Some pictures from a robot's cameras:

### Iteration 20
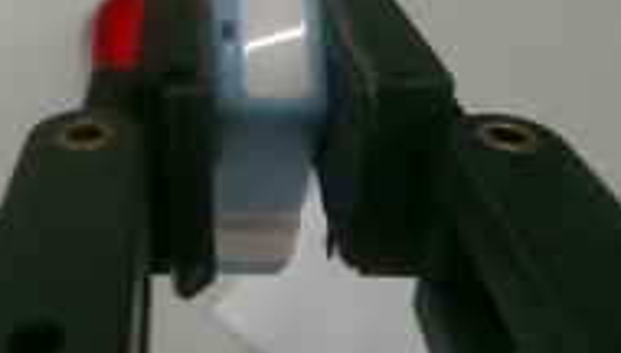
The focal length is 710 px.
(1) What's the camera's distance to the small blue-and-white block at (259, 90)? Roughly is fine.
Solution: The distance from the camera to the small blue-and-white block at (259, 90) is 97 mm.
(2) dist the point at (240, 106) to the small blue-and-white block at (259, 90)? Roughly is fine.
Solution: Measured point to point, the point at (240, 106) and the small blue-and-white block at (259, 90) are 4 mm apart.
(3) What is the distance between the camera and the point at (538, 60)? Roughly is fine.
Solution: The point at (538, 60) appears at a camera distance of 264 mm.
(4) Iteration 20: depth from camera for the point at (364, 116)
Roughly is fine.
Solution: The distance between the lens and the point at (364, 116) is 86 mm.

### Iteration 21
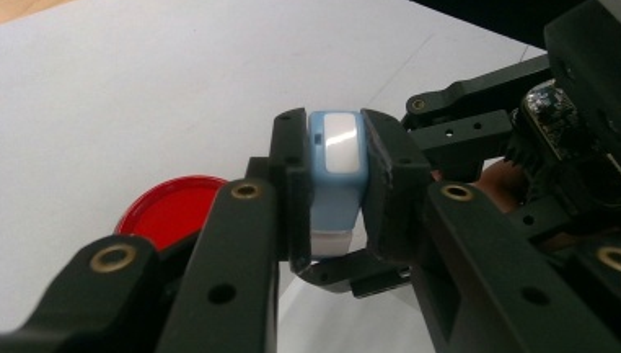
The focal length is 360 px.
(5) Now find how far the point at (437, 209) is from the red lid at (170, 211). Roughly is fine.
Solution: The red lid at (170, 211) and the point at (437, 209) sit about 159 mm from each other.

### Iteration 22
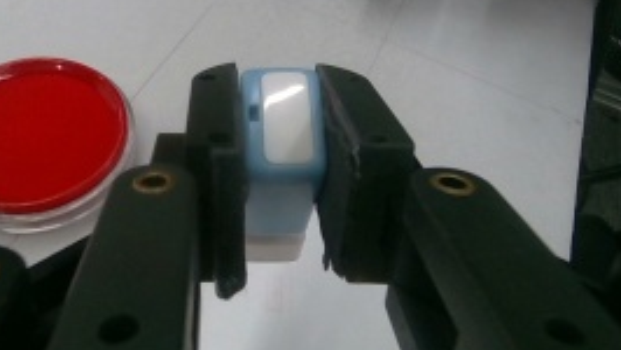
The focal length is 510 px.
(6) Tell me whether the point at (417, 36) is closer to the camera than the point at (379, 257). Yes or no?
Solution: no
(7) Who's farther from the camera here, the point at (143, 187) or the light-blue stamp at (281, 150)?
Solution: Between the point at (143, 187) and the light-blue stamp at (281, 150), the one lying at greater depth is the light-blue stamp at (281, 150).
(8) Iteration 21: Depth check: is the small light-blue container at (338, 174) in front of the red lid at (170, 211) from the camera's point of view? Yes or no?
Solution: yes
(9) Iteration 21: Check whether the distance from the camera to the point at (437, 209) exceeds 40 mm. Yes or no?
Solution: yes
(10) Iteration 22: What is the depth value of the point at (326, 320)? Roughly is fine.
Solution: In camera coordinates, the point at (326, 320) has a depth of 190 mm.
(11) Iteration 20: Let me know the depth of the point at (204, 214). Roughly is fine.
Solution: As far as I can tell, the point at (204, 214) is 88 mm from the camera.
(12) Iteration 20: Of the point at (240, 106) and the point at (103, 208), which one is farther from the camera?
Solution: Depth comparison of the point at (103, 208) and the point at (240, 106): the farther is the point at (240, 106).
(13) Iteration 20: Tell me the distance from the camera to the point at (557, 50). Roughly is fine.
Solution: The camera's distance to the point at (557, 50) comes out to 269 mm.
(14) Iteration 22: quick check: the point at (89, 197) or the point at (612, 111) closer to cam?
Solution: Of the two, the point at (89, 197) and the point at (612, 111), the one nearest the camera is the point at (89, 197).
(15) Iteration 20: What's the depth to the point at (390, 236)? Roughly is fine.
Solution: The z-distance from the camera to the point at (390, 236) is 94 mm.
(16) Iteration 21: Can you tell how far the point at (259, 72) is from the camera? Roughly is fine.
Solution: In camera coordinates, the point at (259, 72) has a depth of 302 mm.
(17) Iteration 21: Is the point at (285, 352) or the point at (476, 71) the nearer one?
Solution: When the point at (285, 352) and the point at (476, 71) are compared by distance to the camera, the closer is the point at (285, 352).
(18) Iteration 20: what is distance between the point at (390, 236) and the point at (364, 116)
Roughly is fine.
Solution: Measured point to point, the point at (390, 236) and the point at (364, 116) are 17 mm apart.
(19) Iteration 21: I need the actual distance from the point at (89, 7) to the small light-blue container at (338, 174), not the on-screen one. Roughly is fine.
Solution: Between the point at (89, 7) and the small light-blue container at (338, 174), the distance is 357 mm.
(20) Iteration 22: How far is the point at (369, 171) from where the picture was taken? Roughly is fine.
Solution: The depth of the point at (369, 171) is 86 mm.
